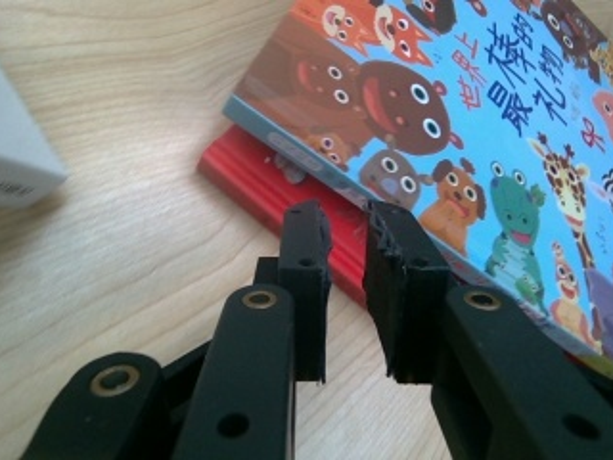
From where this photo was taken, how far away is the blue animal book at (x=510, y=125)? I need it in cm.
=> about 19.9 cm
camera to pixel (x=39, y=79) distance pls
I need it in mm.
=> about 130 mm
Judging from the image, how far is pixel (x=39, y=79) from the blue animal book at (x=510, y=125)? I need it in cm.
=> about 19.5 cm
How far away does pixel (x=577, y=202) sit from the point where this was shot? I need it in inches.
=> about 8.0 in
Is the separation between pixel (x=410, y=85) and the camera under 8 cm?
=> no
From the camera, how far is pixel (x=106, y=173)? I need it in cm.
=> about 13.1 cm
